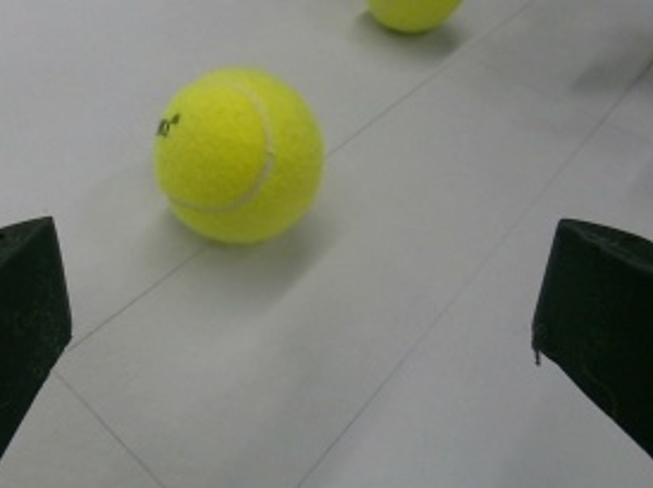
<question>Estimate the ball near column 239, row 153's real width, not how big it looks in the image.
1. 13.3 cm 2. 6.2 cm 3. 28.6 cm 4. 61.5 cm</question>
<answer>2. 6.2 cm</answer>
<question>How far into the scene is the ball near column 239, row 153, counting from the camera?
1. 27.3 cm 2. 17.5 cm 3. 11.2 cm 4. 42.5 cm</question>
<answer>2. 17.5 cm</answer>
